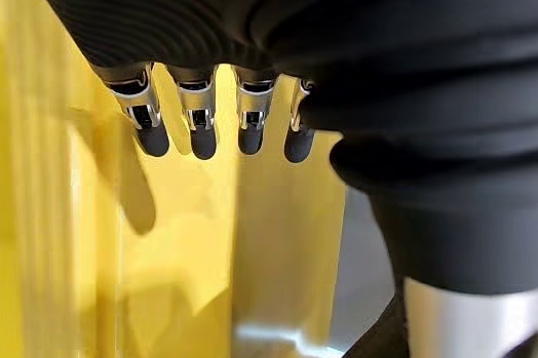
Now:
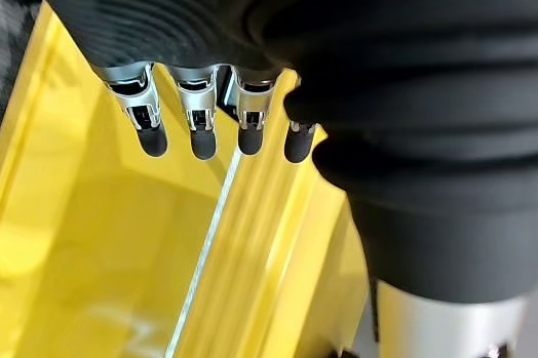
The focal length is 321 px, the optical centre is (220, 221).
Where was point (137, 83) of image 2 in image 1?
on the gripper
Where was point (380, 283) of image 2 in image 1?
on the gripper
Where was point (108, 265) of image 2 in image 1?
hidden
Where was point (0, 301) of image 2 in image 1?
out of view
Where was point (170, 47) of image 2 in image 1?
on the gripper
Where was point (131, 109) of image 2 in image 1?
on the gripper
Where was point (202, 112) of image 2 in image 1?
on the gripper
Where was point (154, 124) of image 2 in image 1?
on the gripper
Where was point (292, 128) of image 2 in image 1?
on the gripper
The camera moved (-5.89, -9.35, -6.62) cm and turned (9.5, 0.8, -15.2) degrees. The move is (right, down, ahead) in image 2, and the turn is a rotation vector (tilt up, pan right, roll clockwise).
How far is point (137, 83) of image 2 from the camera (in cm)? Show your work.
In image 1: it moves with the camera, so can't triangulate
Estimated depth ≈ 10.8 cm
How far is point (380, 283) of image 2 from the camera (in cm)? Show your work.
In image 1: it moves with the camera, so can't triangulate
Estimated depth ≈ 6.8 cm
